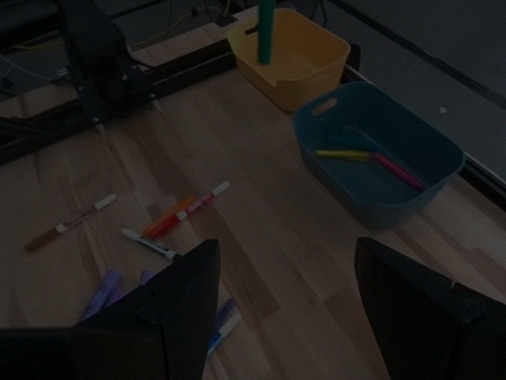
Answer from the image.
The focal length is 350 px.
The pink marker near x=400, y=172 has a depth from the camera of 49.5 centimeters.
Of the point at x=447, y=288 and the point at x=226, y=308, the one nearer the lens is the point at x=447, y=288.
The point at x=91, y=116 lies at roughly 61.5 centimeters from the camera.
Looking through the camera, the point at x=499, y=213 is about 45.4 centimeters away.
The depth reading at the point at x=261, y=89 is 62.9 centimeters.
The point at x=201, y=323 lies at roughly 8.3 centimeters from the camera.
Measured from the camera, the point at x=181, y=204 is 50.3 centimeters away.
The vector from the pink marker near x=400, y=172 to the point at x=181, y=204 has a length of 31.6 centimeters.
